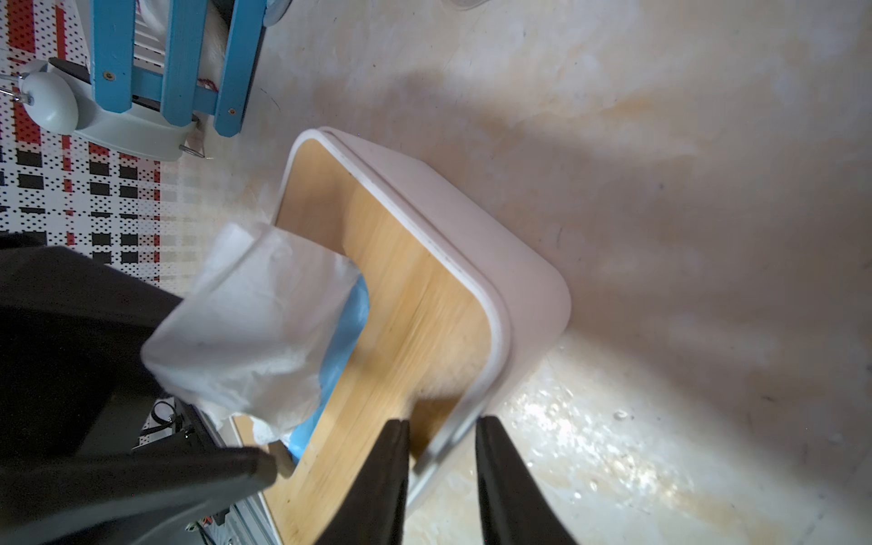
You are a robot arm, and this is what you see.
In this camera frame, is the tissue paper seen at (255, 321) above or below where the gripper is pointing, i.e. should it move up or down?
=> up
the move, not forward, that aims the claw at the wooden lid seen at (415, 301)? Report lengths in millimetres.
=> 8 mm left / 36 mm up
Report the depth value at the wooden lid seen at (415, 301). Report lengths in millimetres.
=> 97 mm
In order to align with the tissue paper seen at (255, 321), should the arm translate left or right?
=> left
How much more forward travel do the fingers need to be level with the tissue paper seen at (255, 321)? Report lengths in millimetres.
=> 18 mm
